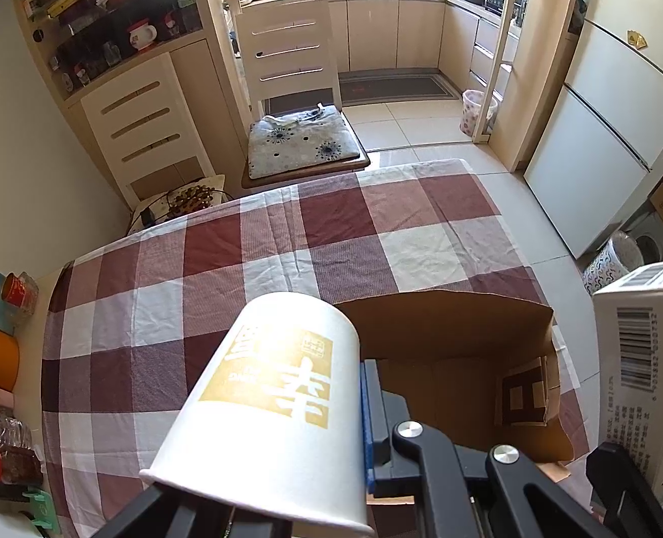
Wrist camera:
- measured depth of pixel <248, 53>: 94.5 centimetres
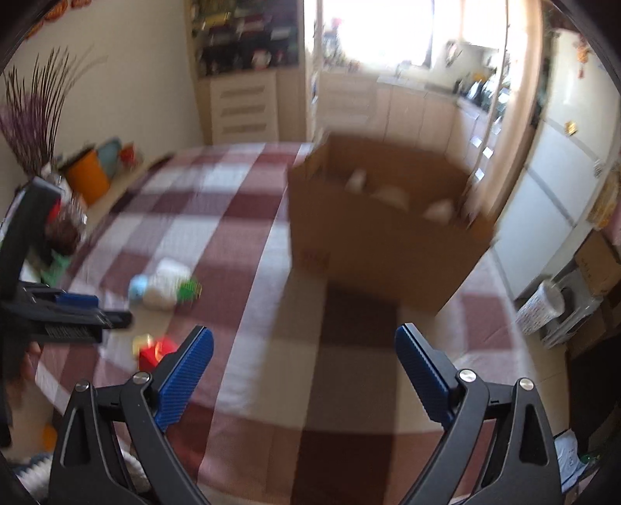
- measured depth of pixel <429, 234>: 20.5 centimetres
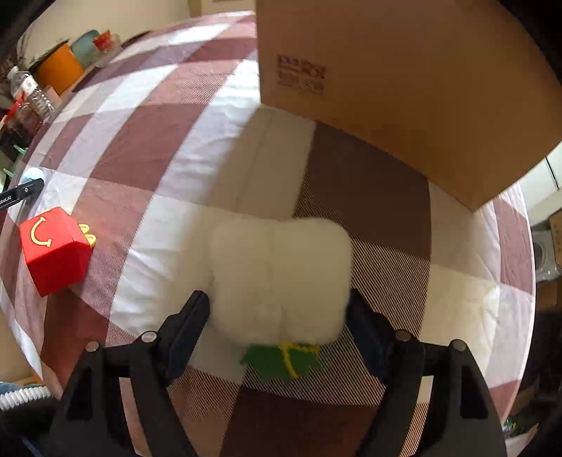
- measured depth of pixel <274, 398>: 9.9 centimetres
